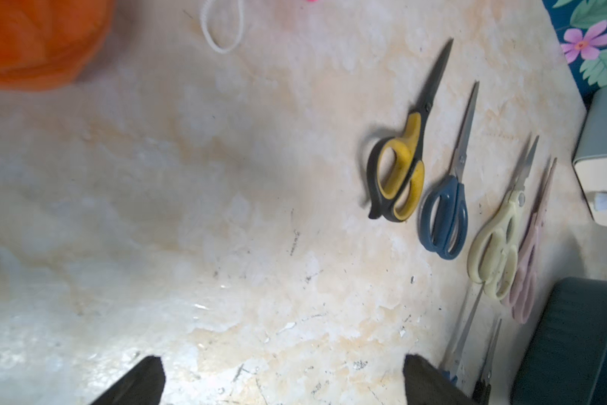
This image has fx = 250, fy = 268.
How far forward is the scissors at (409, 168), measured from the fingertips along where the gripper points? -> Around 13.9 cm
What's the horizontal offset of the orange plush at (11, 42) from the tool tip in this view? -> Left 8.1 cm
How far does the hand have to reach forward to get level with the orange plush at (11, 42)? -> Around 2.6 cm
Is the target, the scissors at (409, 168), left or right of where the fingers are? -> Right
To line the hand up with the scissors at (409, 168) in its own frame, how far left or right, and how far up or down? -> Right 9.8 cm and up 3.4 cm
